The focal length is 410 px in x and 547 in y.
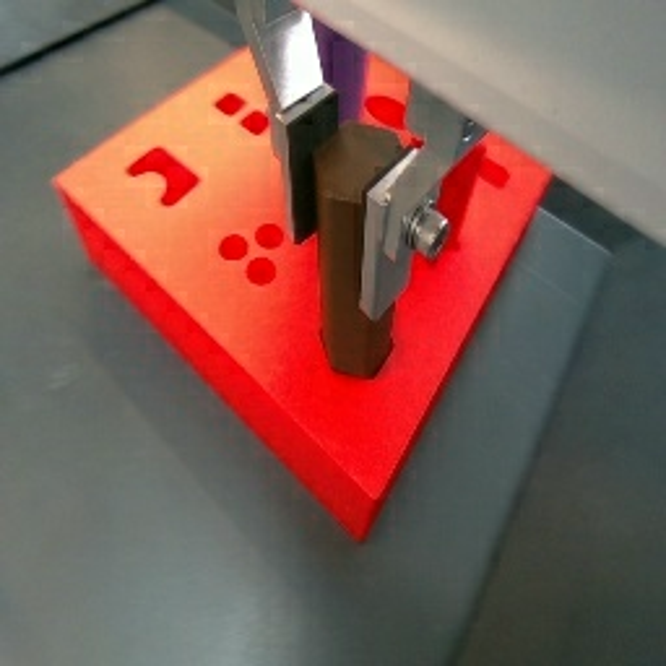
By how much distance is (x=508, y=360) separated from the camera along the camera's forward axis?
0.259 m

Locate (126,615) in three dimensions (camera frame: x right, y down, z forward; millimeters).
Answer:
(-91, 97, 183)

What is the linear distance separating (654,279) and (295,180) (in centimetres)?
24.7

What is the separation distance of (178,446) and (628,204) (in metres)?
0.212

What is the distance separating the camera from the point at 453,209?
0.223 m

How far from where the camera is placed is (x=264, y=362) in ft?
0.623

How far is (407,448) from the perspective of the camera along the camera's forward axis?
0.185 m

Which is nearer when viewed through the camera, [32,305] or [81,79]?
[32,305]

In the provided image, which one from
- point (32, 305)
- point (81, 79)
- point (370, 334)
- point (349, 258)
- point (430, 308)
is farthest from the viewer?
point (81, 79)

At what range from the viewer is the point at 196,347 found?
218 mm

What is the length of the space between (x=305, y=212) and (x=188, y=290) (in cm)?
8.3

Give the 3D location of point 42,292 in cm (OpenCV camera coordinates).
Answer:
(-18.4, -2.0, 26.1)

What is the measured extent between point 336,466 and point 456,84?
128 millimetres

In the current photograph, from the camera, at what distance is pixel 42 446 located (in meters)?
0.216

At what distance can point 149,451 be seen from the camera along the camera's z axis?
0.218 meters

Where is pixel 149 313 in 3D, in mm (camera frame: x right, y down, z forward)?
(-107, -9, 247)

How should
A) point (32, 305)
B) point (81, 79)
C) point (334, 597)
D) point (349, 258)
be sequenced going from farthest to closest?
point (81, 79)
point (32, 305)
point (334, 597)
point (349, 258)

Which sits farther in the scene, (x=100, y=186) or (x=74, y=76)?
(x=74, y=76)

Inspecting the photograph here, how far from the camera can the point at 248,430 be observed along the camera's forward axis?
0.746 ft

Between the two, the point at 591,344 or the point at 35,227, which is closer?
the point at 591,344

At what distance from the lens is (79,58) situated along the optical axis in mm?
389

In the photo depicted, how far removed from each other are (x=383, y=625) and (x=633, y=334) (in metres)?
0.192
